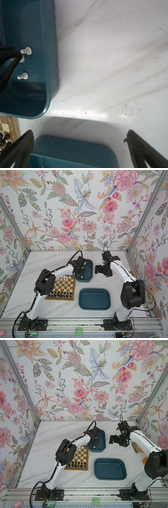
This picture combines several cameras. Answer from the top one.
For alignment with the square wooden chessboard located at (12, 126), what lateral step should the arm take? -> left: 18.7 centimeters
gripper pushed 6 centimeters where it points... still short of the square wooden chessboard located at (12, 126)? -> yes
